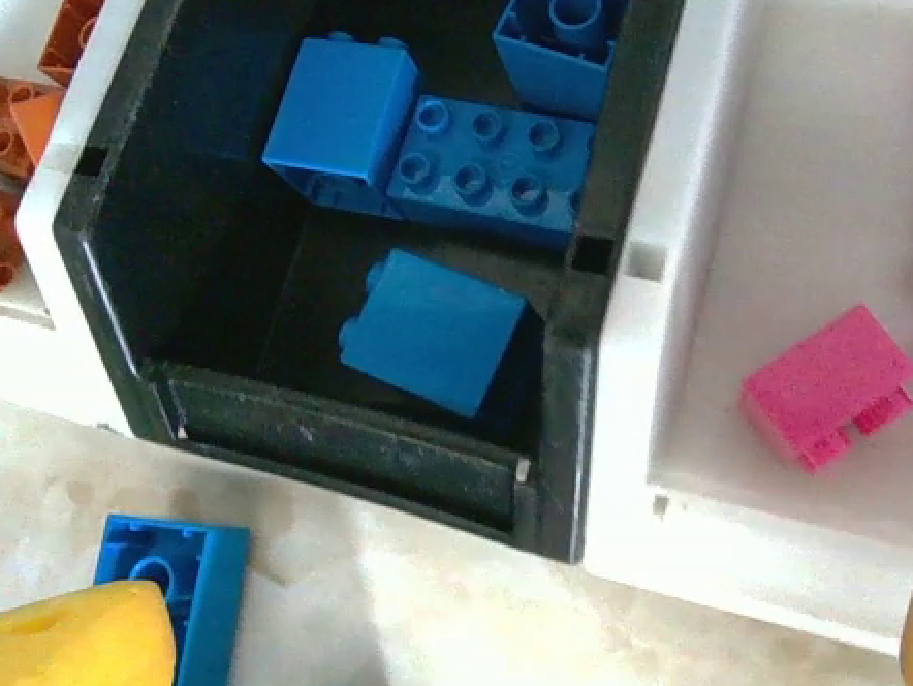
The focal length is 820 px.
the blue lego at pixel 484,168 along-axis offset from fingertips (inches): 5.7
L/R offset from the fingertips to the blue lego at pixel 484,168 (inches): left 0.5
the blue brick at pixel 348,102 left/right of gripper: left
offset from gripper axis to the blue block at pixel 558,29 (inches): right 0.2 / up 1.9
end effector to the blue brick at pixel 348,102 axial (inches): 6.0
